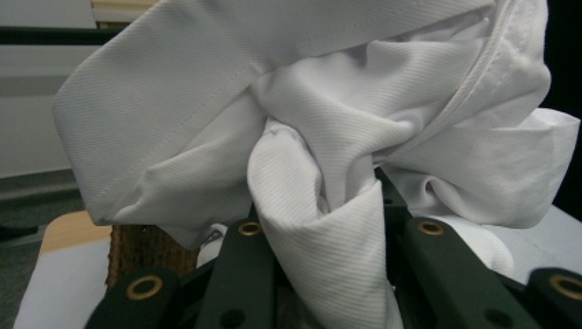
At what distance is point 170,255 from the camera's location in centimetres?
36.4

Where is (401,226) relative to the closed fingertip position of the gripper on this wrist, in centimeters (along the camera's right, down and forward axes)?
(2.0, 0.9, -3.4)

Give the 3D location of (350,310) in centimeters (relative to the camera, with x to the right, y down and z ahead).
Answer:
(1.3, 3.1, 6.4)

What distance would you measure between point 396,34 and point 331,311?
0.073 metres

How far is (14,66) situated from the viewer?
1059 millimetres

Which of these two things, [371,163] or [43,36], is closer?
[371,163]

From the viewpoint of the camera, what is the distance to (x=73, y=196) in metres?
1.323

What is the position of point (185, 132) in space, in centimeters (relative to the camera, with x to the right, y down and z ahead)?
(-3.3, -1.0, 9.3)

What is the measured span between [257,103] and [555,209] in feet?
2.195

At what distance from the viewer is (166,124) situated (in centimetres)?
9.1

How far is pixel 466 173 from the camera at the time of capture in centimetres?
9.6

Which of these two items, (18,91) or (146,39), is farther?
(18,91)

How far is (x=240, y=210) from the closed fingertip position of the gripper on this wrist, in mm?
31

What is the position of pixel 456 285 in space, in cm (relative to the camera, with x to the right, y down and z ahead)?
(3.1, 2.3, 5.6)

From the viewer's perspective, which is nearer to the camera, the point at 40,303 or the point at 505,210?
the point at 505,210

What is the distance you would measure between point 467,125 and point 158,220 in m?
0.105

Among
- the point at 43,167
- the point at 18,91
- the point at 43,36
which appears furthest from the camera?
the point at 43,167

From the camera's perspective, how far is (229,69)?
0.287ft

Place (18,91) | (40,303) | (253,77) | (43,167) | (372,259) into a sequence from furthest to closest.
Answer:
(43,167), (18,91), (40,303), (253,77), (372,259)

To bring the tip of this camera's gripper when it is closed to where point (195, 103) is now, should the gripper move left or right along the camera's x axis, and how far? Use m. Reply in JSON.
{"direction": "left", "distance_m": 0.039}

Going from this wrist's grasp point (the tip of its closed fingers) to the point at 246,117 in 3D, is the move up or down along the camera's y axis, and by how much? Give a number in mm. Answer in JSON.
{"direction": "up", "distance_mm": 22}

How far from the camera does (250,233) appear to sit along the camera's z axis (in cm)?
7.5

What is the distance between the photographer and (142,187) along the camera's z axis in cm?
9.2

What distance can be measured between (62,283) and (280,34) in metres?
0.427

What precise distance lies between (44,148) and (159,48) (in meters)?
1.540

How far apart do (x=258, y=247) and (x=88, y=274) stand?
406 millimetres

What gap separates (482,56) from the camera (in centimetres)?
7.7
